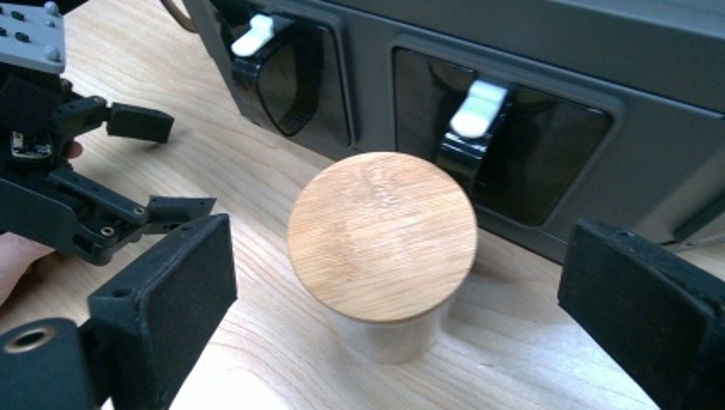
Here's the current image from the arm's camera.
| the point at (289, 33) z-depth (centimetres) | 16.5 |
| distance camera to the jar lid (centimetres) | 13.3 |
